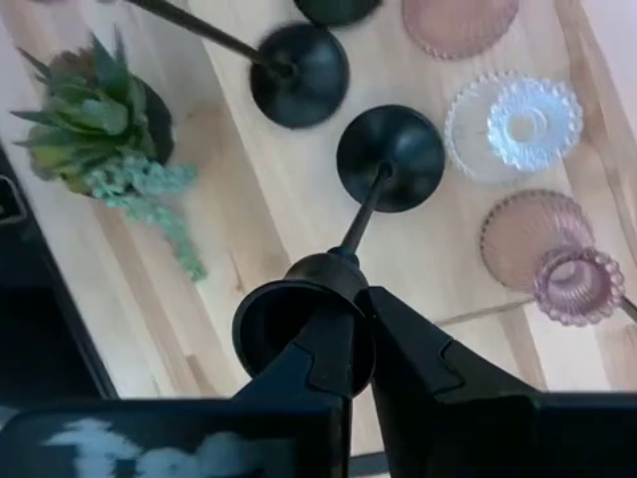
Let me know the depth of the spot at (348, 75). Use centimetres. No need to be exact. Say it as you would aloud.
twenty-nine centimetres
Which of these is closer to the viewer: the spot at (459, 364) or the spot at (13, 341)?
the spot at (459, 364)
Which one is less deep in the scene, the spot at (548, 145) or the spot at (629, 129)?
the spot at (548, 145)
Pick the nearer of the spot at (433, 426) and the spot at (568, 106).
the spot at (433, 426)
